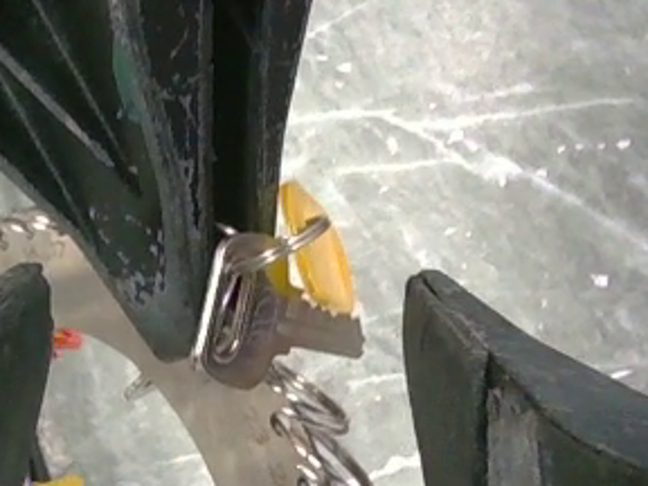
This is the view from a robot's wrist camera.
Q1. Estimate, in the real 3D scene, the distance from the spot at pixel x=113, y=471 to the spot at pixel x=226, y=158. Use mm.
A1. 316

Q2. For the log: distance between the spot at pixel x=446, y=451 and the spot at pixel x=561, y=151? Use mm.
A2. 352

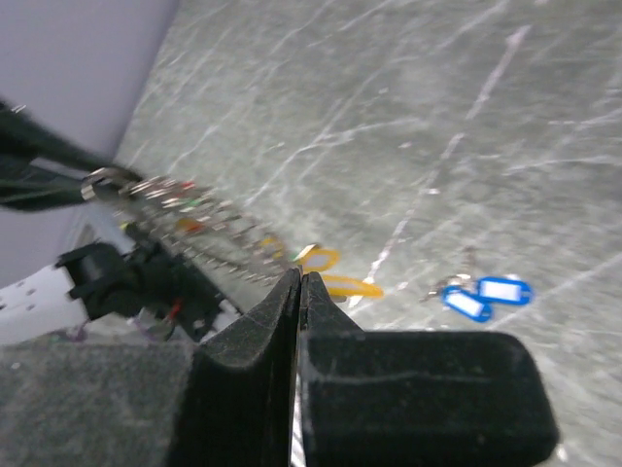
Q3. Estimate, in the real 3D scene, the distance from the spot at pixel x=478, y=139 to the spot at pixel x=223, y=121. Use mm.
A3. 347

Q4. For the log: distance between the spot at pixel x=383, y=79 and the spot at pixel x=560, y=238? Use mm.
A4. 245

